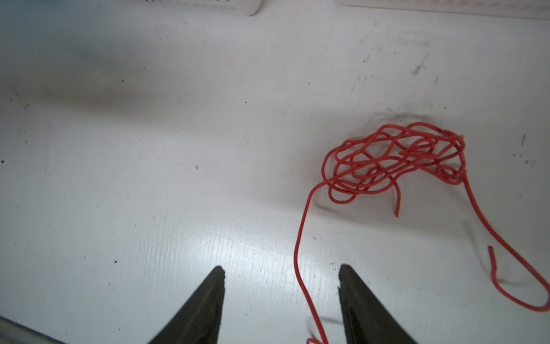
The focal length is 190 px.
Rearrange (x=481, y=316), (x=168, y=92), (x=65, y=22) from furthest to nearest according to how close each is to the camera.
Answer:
(x=65, y=22) → (x=168, y=92) → (x=481, y=316)

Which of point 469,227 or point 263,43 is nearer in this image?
point 469,227

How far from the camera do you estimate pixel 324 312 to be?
18.0 centimetres

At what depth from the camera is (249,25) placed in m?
0.204

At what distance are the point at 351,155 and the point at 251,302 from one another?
0.550 feet

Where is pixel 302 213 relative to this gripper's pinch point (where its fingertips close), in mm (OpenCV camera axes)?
(21, -8, 92)

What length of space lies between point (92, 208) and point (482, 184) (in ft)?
1.327

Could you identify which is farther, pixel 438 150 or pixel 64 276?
pixel 64 276

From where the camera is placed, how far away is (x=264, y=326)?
19.0 centimetres

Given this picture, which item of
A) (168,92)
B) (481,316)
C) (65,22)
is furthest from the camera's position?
(65,22)

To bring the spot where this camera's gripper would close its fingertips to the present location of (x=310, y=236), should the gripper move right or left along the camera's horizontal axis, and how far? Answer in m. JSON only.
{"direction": "right", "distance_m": 0.028}

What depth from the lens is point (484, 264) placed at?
159mm

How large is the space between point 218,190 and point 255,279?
0.092 meters

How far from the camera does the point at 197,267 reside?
20.5 centimetres

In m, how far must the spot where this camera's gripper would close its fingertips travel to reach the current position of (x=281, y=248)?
0.098

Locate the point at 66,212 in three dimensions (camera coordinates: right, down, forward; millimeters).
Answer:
(-269, 54, 240)

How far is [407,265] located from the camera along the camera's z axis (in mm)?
169

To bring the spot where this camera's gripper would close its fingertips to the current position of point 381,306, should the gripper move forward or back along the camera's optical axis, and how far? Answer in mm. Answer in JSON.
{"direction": "back", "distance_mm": 24}

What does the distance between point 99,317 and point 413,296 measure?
33.8cm

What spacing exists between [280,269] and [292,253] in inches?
0.76

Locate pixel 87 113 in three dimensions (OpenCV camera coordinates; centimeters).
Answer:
(-24.2, -6.2, 23.9)

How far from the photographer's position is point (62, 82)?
0.816 feet

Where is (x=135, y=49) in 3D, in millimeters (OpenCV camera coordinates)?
(-176, -132, 230)

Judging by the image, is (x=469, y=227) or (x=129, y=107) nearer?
(x=469, y=227)

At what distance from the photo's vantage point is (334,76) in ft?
0.612

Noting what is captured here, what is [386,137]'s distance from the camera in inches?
6.82

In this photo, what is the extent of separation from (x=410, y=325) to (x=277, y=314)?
11.7cm
